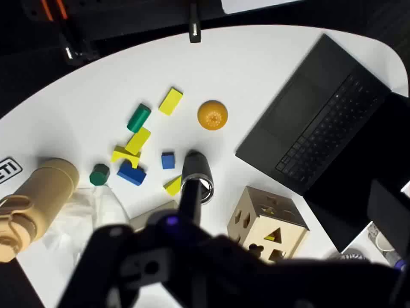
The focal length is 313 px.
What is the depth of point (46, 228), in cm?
61.0
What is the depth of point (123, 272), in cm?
10.1
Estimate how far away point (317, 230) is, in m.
0.931
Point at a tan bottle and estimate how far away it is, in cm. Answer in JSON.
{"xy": [46, 196], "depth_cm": 62.8}
